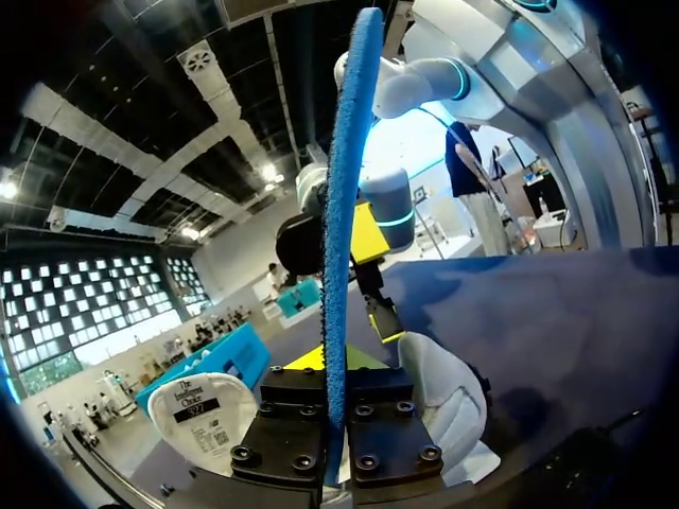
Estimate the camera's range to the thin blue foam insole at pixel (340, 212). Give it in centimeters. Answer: The depth is 5.9 cm.
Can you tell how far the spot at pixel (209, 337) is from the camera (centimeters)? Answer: Around 663.6 cm.
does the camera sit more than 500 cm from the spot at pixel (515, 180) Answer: No
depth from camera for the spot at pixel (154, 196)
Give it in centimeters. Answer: The spot at pixel (154, 196) sits about 470.3 cm away.
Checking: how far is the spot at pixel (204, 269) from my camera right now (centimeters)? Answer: Close to 742.0 cm.
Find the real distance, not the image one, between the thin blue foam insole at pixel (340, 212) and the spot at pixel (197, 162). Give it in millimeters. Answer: That's roughly 6627 mm.
